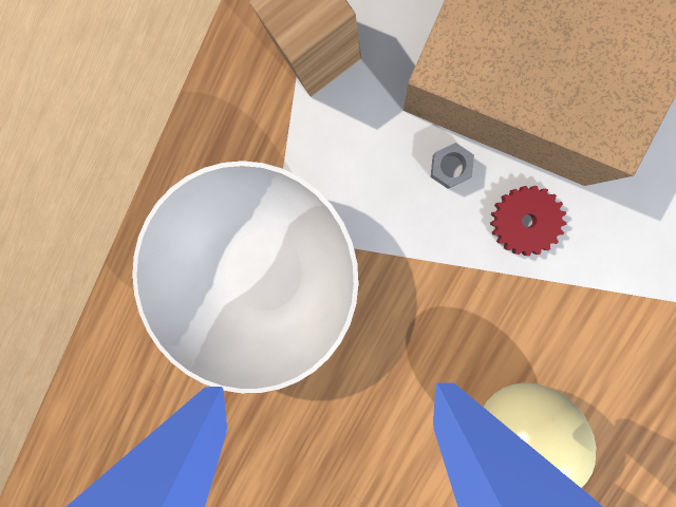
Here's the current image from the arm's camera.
How far back from the lens is pixel 596,218?
Estimated at 271 millimeters.
How far away does the bowl near 245,277 sit from the point where this was shot?
I'd say 298 millimeters.
What distance is the ball near 548,427 from the camera at?
I'd estimate 226 millimeters.
How far does the camera sit from the nut near 461,156?
The camera is 270 millimeters from the nut near 461,156.
Find the distance between the gear near 540,226 and the camera.
Around 268 millimeters.
camera to pixel 120,1 distance pls
It's roughly 1121 millimeters from the lens.
Which is farther away in this picture, the block near 312,37 or pixel 650,446?
It's pixel 650,446.
